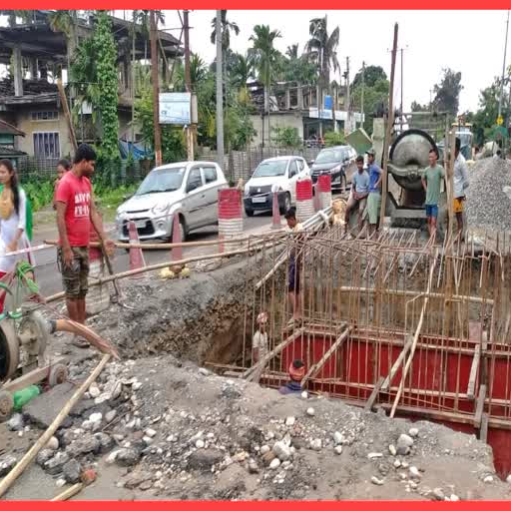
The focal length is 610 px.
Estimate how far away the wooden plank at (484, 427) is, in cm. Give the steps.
Edges: (484, 412), (483, 442)
Real size: about 29.9 cm
Apparent size = sqrt((484 - 483)^2 + (442 - 412)^2) = 30 px
Distance = focal length * real size / apparent size = 610 * 29.9 / 30 = 608.0 cm
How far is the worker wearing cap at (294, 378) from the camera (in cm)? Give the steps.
Edges: (301, 359), (285, 394)
Real size: about 37.5 cm
Apparent size = sqrt((301 - 285)^2 + (394 - 359)^2) = 38 px
Distance = focal length * real size / apparent size = 610 * 37.5 / 38 = 602.0 cm
